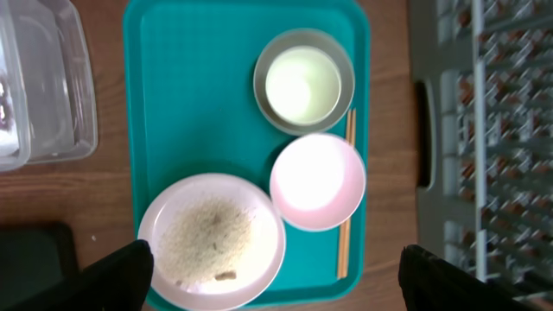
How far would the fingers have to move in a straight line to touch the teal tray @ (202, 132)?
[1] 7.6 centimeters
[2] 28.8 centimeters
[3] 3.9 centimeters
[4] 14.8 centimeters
2
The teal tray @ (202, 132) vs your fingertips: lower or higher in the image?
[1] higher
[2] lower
1
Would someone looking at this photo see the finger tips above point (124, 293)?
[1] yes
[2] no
1
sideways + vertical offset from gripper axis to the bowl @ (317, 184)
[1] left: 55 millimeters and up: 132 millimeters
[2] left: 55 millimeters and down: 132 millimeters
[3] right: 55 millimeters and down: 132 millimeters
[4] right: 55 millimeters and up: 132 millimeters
3
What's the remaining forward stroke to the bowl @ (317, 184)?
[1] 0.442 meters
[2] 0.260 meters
2
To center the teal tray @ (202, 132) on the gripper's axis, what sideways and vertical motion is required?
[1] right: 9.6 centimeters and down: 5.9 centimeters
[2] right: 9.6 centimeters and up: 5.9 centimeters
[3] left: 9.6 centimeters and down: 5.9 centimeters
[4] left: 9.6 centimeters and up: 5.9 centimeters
3
